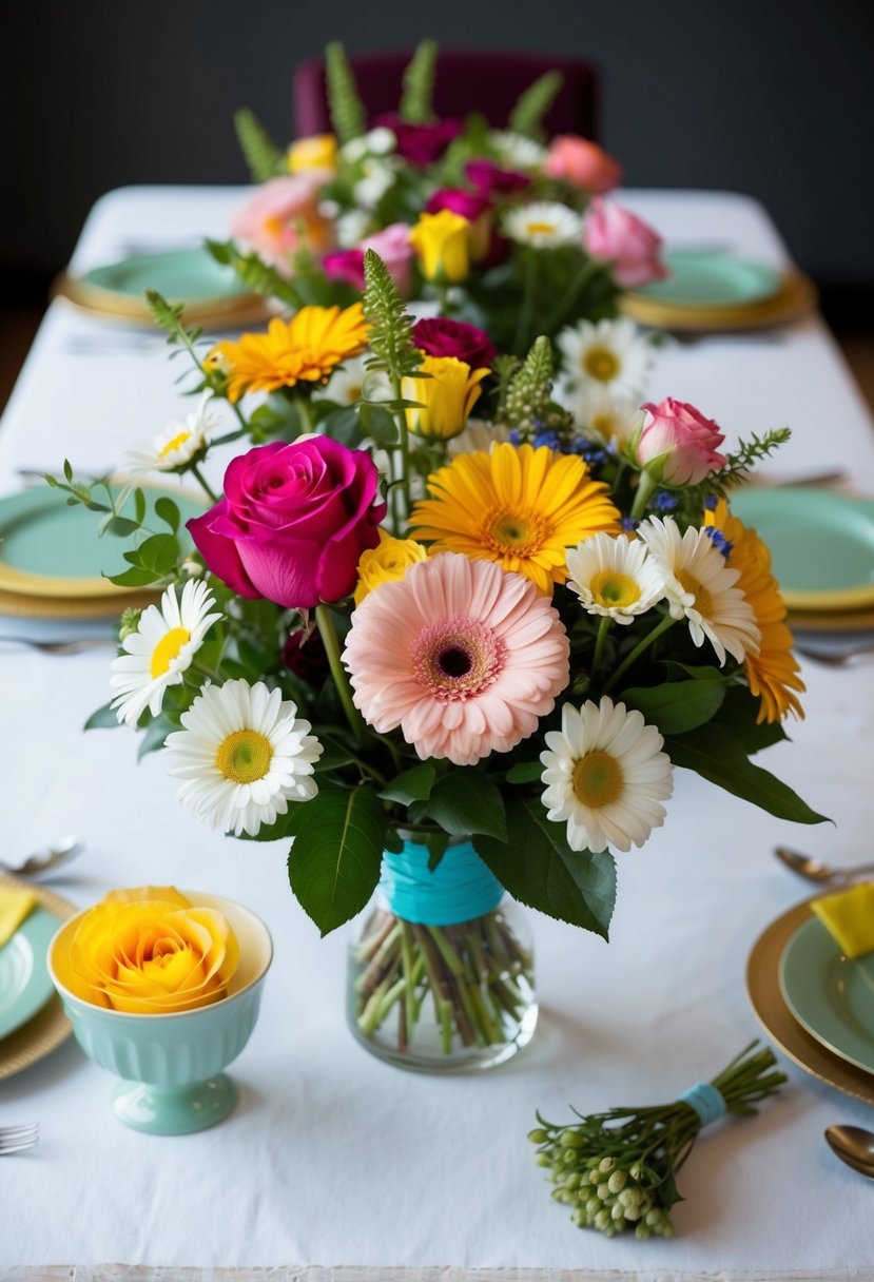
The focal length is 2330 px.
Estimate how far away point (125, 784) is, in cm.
135.8
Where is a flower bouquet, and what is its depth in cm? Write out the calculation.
Pixel: (446, 641)
Edge pixels: (305, 308), (529, 1032)
Apparent size = √((529 − 305)² + (1032 − 308)²) = 758 px
Real size ≈ 33.4 cm
Depth = focal length × real size / apparent size = 2330 × 33.4 / 758 = 102.7 cm
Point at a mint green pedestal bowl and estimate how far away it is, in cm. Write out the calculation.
Pixel: (174, 1040)
Edge pixels: (116, 1114), (265, 927)
Apparent size = √((265 − 116)² + (1114 − 927)²) = 239 px
Real size ≈ 10.9 cm
Depth = focal length × real size / apparent size = 2330 × 10.9 / 239 = 106.3 cm
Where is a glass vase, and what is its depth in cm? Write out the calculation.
Pixel: (442, 965)
Edge pixels: (424, 847), (450, 1072)
Apparent size = √((450 − 424)² + (1072 − 847)²) = 226 px
Real size ≈ 11.1 cm
Depth = focal length × real size / apparent size = 2330 × 11.1 / 226 = 114.4 cm
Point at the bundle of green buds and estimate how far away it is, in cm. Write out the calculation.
Pixel: (643, 1147)
Edge pixels: (559, 1202), (774, 1063)
Apparent size = √((774 − 559)² + (1202 − 1063)²) = 256 px
Real size ≈ 11.7 cm
Depth = focal length × real size / apparent size = 2330 × 11.7 / 256 = 106.5 cm
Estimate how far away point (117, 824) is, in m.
1.317
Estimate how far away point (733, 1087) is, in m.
1.128
